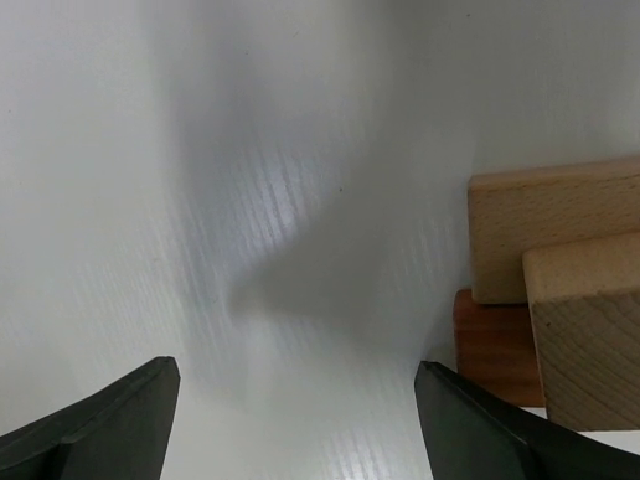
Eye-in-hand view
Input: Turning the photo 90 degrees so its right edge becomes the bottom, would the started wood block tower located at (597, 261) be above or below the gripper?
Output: below
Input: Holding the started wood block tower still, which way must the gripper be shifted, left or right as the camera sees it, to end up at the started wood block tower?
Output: right
